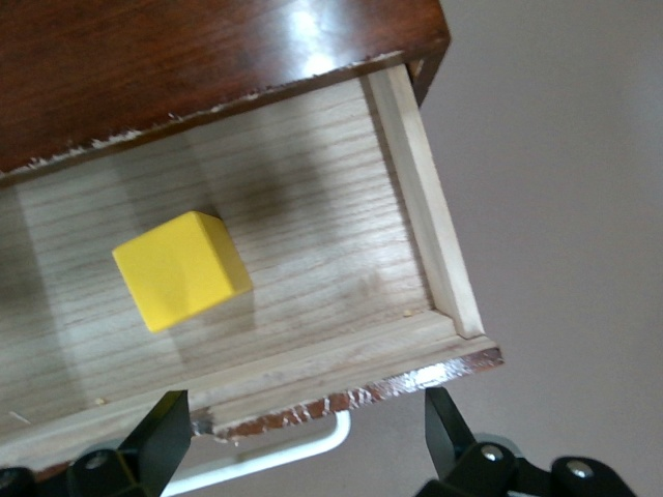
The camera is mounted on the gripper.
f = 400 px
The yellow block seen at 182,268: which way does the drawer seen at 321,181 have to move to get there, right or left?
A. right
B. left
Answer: B. left
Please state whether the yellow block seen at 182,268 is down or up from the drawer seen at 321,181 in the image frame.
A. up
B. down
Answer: B. down
